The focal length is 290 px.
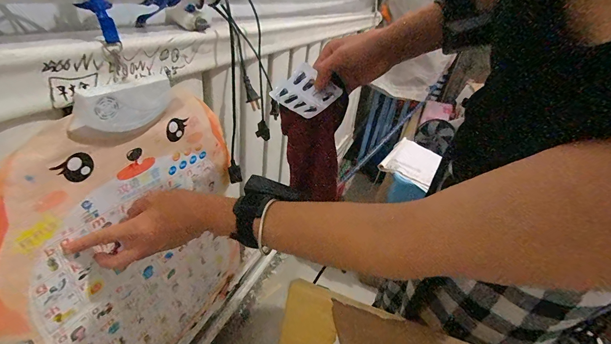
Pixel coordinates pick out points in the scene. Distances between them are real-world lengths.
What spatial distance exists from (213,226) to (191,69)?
0.218 m

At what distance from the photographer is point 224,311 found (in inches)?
33.61

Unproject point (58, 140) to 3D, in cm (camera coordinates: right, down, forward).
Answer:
(-23.7, -3.0, 27.7)

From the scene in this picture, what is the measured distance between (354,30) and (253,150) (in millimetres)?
689

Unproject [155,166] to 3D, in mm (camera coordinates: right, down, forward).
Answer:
(-206, -8, 399)

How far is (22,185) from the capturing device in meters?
0.264

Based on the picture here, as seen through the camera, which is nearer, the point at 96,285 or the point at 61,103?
the point at 61,103

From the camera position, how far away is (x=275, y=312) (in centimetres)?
107.6

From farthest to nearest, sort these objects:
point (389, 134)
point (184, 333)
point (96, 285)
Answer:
point (389, 134), point (184, 333), point (96, 285)

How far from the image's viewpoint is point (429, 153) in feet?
3.267

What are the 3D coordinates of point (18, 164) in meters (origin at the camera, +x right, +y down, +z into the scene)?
(-0.253, -0.007, 0.255)

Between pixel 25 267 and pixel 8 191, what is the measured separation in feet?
0.288

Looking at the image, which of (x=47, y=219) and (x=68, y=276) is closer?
(x=47, y=219)

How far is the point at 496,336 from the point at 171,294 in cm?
52.0

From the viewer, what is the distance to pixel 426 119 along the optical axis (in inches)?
66.37

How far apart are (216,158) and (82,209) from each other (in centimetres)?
21.5

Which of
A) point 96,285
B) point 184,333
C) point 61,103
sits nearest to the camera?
point 61,103

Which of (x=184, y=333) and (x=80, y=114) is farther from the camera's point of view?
(x=184, y=333)

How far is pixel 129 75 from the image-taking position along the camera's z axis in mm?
322

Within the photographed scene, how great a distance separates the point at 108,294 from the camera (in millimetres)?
401

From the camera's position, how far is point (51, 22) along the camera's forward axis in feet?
1.004

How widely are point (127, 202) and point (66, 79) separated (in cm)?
17.0

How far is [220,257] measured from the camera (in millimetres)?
644
